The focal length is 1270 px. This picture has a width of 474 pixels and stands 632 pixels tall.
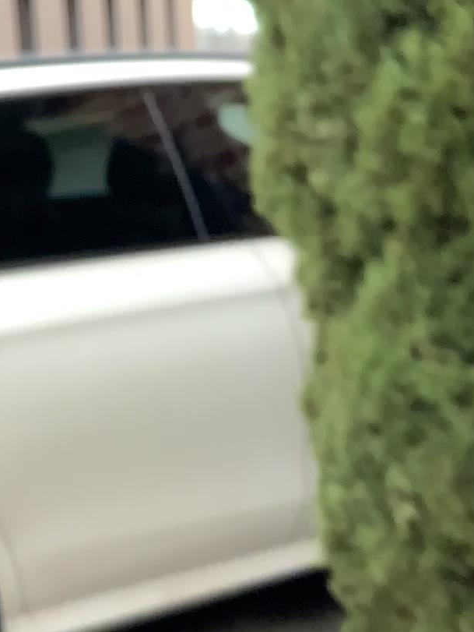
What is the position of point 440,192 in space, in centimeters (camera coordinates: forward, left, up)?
(178, -28, 17)

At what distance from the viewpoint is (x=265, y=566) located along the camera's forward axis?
116 inches

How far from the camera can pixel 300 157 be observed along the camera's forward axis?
2.06 metres

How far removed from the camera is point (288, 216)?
6.94ft

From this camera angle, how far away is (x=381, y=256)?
1.94m

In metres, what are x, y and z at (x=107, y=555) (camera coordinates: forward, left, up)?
(2.76, 0.28, -0.52)

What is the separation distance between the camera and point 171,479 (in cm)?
279

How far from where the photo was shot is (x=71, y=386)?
2634mm

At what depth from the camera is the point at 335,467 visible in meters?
2.19

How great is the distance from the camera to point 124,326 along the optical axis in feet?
8.87

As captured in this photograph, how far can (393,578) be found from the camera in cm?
220
